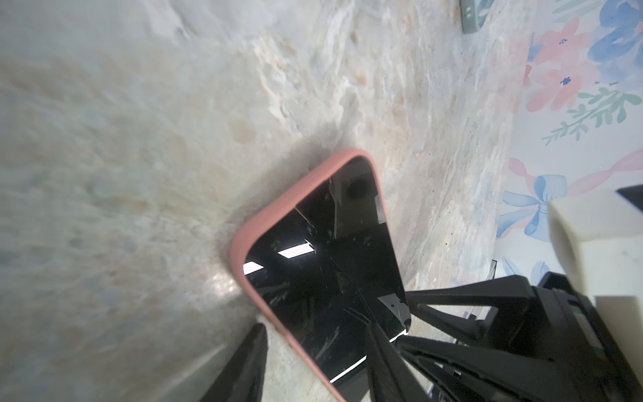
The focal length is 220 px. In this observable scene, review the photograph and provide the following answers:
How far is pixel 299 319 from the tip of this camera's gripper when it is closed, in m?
0.009

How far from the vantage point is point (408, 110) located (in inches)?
5.94

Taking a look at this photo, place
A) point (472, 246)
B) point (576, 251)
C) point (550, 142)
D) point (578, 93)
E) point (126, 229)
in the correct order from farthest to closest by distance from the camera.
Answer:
1. point (550, 142)
2. point (578, 93)
3. point (472, 246)
4. point (576, 251)
5. point (126, 229)

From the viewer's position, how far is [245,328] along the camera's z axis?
9.2 cm

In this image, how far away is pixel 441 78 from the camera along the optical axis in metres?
0.178

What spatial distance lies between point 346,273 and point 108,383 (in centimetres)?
8.9

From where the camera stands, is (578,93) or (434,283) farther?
(578,93)

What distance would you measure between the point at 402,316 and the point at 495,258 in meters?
0.612

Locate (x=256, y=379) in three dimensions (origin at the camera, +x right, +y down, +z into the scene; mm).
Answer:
(-21, 56, 78)

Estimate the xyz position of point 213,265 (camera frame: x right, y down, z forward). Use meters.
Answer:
(-0.036, 0.019, 0.078)

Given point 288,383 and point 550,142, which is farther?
point 550,142

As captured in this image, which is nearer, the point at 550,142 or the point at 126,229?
the point at 126,229

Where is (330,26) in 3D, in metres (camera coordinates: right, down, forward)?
(0.006, -0.071, 0.095)

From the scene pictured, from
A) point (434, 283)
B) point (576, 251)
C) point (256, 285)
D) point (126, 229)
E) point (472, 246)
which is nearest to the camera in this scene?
point (126, 229)

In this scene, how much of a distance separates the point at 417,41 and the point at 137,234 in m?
0.177

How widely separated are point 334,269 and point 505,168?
0.520 m

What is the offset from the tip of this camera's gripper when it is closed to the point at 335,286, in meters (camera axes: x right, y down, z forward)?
(0.010, -0.015, 0.013)

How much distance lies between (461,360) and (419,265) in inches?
3.68

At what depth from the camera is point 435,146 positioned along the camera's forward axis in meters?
0.193

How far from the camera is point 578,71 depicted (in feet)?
1.379

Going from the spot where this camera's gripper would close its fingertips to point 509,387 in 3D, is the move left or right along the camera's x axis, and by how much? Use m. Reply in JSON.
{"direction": "right", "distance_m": 0.096}

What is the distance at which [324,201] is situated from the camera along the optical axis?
0.095m

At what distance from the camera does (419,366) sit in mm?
150

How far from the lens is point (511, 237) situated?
0.556 m

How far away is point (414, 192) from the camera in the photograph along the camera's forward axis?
0.179 metres

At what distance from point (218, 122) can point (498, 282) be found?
0.189 metres

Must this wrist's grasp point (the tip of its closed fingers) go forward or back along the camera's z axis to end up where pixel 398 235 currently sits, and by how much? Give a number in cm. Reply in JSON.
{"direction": "forward", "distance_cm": 7.9}
